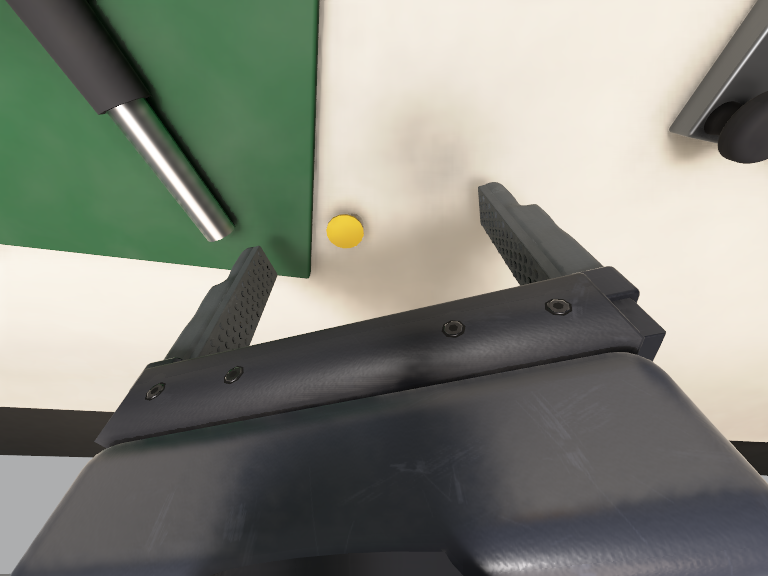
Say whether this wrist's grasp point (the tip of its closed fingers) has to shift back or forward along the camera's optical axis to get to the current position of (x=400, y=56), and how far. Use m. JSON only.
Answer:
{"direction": "back", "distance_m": 0.019}

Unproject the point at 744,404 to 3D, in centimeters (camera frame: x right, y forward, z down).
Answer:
(41.9, 35.0, 13.5)

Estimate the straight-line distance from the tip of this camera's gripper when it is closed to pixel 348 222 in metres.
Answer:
0.026

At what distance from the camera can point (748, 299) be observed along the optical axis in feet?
0.791

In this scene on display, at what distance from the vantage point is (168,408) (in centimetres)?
6.6

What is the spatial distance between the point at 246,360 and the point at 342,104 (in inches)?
5.09

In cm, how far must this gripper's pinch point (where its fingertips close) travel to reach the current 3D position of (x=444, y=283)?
8.6

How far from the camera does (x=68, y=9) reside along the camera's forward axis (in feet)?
0.343

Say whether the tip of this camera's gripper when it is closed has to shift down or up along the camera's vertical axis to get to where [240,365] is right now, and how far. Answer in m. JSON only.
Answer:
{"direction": "down", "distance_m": 0.046}

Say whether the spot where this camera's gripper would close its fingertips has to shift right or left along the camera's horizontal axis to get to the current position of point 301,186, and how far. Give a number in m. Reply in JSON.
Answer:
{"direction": "left", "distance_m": 0.037}

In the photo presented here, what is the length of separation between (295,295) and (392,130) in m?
0.128

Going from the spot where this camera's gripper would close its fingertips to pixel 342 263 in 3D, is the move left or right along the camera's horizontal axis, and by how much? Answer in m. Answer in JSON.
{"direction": "left", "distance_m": 0.020}

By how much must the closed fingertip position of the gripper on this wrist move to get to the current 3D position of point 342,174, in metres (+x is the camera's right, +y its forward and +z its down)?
(-0.015, 0.012, -0.035)

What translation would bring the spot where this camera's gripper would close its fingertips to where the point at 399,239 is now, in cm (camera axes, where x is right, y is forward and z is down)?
(1.8, 4.0, -0.4)

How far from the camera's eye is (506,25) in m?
0.129

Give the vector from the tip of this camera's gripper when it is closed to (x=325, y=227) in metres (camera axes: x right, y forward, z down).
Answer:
(-0.028, 0.032, -0.010)

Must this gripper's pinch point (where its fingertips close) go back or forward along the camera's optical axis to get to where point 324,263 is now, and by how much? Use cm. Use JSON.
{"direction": "forward", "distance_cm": 4.9}

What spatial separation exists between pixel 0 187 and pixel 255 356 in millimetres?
198

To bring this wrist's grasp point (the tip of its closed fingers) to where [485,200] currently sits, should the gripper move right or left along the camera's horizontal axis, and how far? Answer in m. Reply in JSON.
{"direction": "right", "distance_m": 0.052}

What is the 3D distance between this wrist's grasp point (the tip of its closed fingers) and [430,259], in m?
0.064
